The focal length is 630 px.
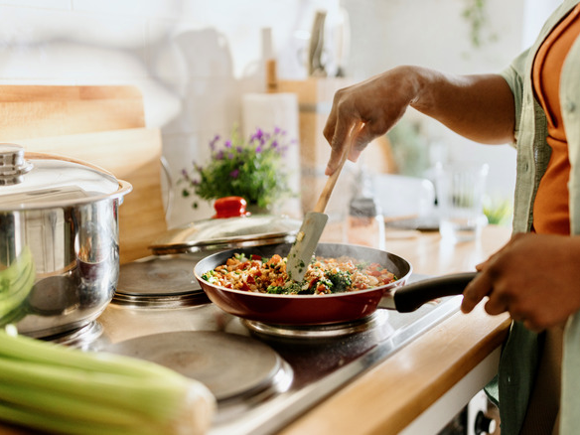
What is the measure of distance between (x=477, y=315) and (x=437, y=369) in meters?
0.24

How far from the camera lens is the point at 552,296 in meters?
0.67

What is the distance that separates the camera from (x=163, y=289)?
3.54ft

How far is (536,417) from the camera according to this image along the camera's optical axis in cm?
99

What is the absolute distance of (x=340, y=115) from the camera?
1040 mm

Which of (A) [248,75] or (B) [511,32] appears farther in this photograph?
(B) [511,32]

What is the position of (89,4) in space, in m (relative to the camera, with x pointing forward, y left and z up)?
(1.29, 0.40, 0.43)

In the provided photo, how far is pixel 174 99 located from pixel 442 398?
101cm

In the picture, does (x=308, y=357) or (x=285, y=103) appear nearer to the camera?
(x=308, y=357)

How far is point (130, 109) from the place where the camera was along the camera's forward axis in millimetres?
1366

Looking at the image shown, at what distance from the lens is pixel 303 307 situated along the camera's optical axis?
0.84 meters

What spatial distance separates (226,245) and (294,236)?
126mm

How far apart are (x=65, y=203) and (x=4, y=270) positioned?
101 millimetres

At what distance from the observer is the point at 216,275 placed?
1004 mm

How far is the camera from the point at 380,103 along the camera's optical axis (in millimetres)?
1043

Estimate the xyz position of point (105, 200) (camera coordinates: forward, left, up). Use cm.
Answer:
(82, 24, 2)

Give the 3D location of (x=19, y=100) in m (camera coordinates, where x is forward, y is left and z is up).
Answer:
(1.15, 0.48, 0.21)

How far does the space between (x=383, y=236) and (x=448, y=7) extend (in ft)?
9.22

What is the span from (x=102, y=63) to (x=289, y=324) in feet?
2.52

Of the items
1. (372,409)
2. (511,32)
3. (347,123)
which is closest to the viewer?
(372,409)

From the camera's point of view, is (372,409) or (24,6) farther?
(24,6)

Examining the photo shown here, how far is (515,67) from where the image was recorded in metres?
1.18

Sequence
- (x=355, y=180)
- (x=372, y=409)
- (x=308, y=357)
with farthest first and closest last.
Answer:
(x=355, y=180) → (x=308, y=357) → (x=372, y=409)
